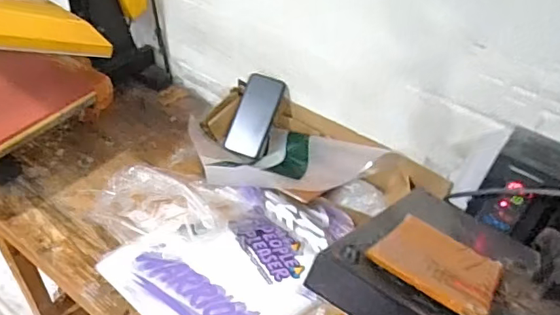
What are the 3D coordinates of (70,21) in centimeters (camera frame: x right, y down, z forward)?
(-38.0, -24.2, 89.2)

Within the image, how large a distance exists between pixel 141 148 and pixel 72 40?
0.270 metres

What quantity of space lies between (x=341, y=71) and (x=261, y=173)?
24.3 centimetres

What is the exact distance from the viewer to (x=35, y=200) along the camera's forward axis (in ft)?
2.968

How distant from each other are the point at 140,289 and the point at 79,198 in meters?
0.249

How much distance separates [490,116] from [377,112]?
0.616 ft

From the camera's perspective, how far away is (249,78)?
104.1cm

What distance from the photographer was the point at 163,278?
0.809m

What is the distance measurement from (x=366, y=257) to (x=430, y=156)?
53.3 cm

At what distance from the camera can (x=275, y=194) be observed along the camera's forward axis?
0.968 meters

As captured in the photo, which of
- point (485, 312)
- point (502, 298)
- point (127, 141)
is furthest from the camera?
point (127, 141)

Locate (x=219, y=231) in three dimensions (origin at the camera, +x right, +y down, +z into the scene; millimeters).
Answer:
(-112, 135, 892)

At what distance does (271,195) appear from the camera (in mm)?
969

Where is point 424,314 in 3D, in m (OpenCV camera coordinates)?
(0.109, 0.121, 0.386)

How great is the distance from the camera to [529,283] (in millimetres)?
538

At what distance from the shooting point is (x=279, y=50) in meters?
1.017

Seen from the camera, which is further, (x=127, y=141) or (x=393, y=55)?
(x=127, y=141)

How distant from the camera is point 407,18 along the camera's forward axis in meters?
0.846

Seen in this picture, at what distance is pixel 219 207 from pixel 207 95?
13.64 inches

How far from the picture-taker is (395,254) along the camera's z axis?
441 millimetres

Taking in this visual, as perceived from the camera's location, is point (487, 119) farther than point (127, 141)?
No

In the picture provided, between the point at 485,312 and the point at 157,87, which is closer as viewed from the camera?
the point at 485,312

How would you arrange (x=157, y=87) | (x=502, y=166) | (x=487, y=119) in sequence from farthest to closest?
(x=157, y=87), (x=487, y=119), (x=502, y=166)
